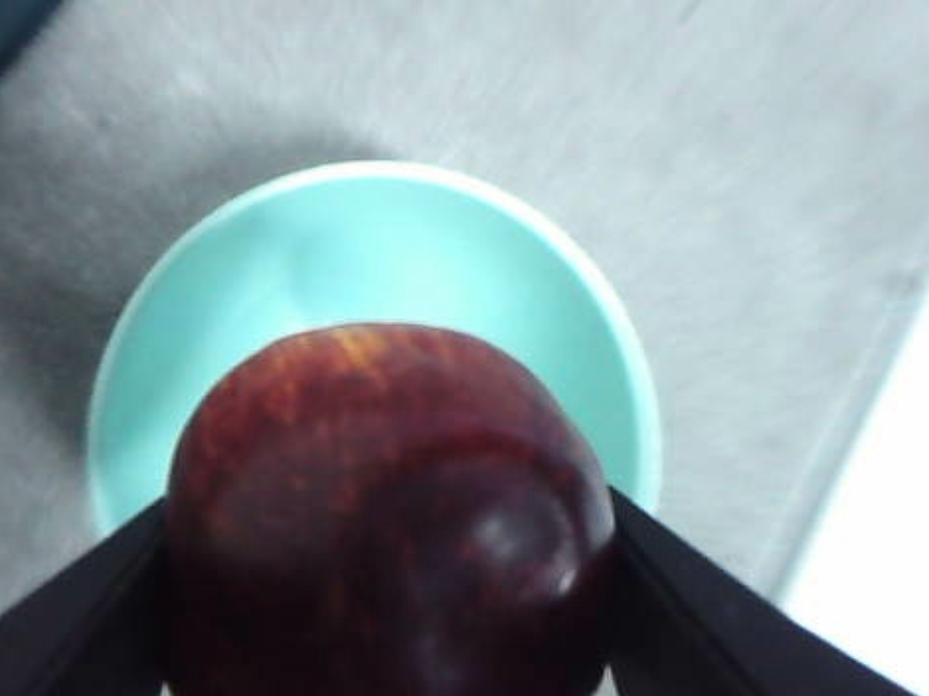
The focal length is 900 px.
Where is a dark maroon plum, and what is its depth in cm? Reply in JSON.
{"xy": [390, 513], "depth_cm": 9.1}
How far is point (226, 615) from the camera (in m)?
0.093
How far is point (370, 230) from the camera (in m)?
0.221
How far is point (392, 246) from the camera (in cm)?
22.4
